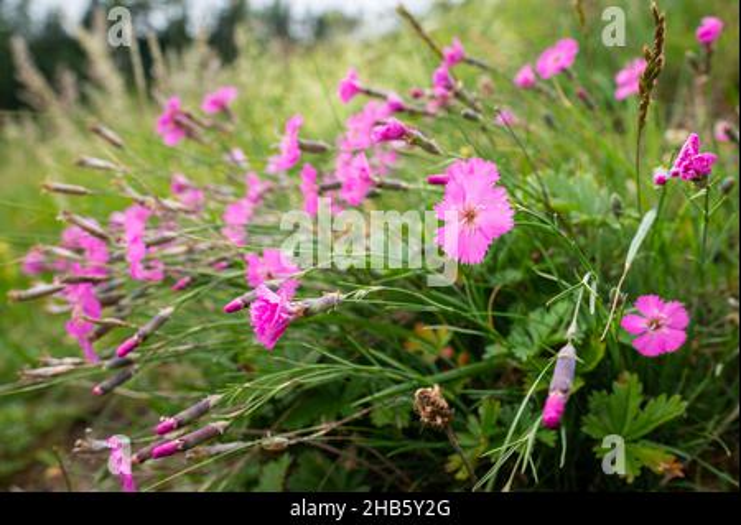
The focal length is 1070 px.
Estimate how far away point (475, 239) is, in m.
0.274
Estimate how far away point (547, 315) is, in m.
0.322
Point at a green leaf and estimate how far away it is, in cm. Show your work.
Position in the image: (633, 423)
Edges: (606, 392), (669, 469)
Apparent size = sqrt((669 - 606)**2 + (469 - 392)**2) = 99 px
Actual size ~ 2.8 cm
Depth = focal length * actual size / apparent size = 1070 * 2.8 / 99 = 30.3 cm
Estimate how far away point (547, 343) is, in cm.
31.6
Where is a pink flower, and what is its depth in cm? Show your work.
Position in the image: (473, 211)
Edges: (466, 262), (478, 158)
Apparent size = sqrt((478 - 466)**2 + (262 - 158)**2) = 105 px
Actual size ~ 2.7 cm
Depth = focal length * actual size / apparent size = 1070 * 2.7 / 105 = 27.5 cm
